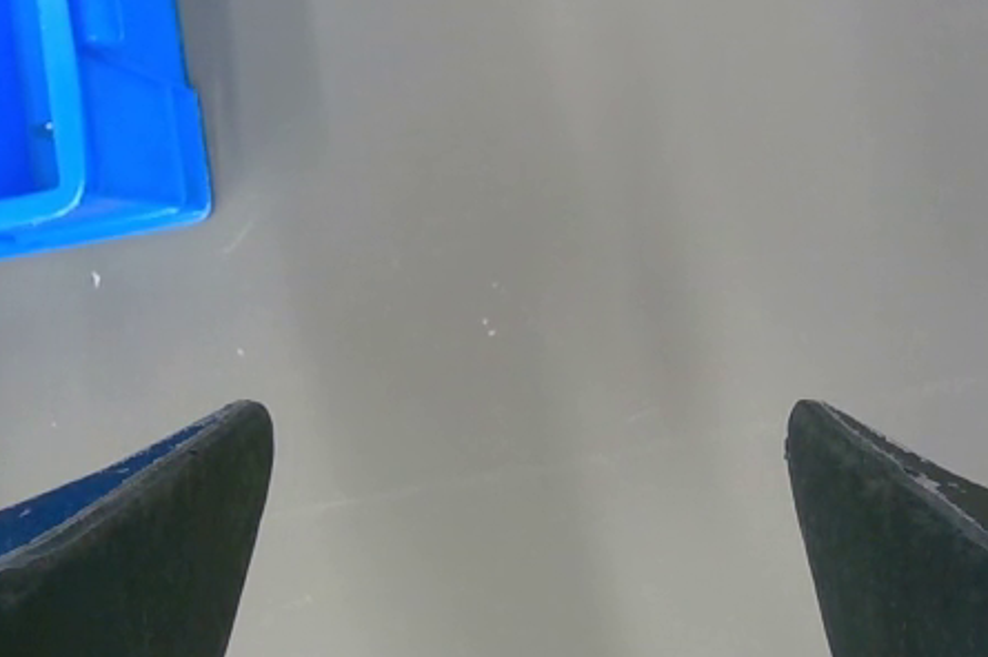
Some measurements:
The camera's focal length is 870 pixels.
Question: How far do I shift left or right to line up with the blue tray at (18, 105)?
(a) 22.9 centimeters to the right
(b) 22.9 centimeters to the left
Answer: b

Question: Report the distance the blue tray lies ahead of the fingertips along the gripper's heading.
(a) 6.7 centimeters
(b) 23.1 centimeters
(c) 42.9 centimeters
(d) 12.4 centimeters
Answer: b

